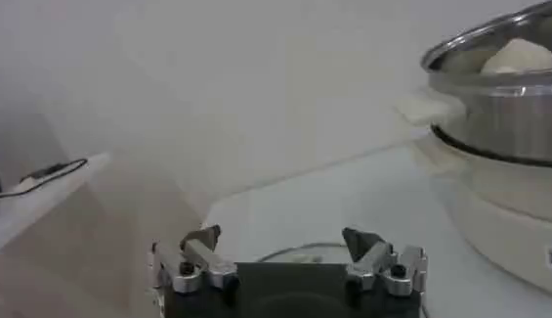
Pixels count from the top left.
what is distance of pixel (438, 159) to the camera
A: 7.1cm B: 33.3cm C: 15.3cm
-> B
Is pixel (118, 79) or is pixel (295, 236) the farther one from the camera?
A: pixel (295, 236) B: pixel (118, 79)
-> B
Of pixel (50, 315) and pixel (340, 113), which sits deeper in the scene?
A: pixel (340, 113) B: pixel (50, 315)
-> B
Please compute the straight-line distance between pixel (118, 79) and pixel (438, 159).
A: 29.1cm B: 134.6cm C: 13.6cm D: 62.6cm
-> D
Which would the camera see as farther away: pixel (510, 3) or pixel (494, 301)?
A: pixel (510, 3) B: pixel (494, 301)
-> A
